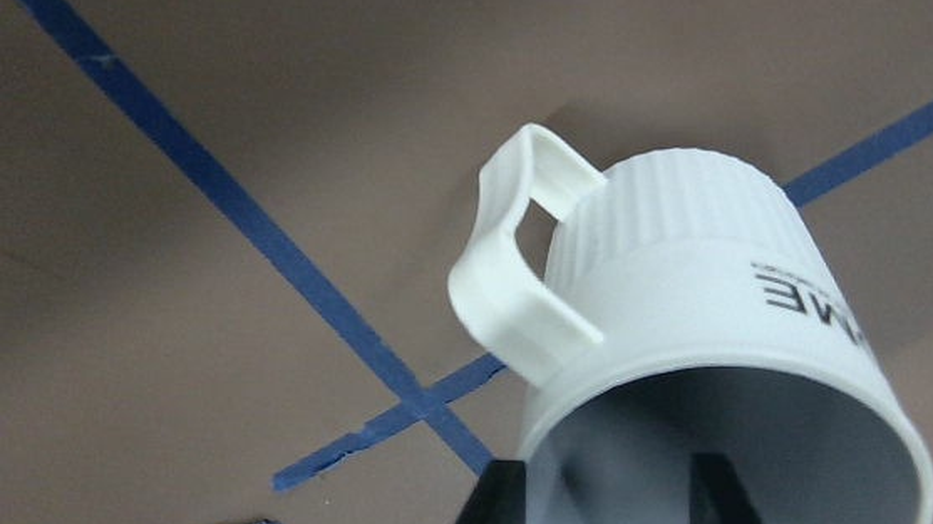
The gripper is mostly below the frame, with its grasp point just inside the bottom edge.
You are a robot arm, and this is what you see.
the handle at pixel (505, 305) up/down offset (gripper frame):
4.2cm up.
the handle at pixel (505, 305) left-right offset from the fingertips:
2.0cm left.
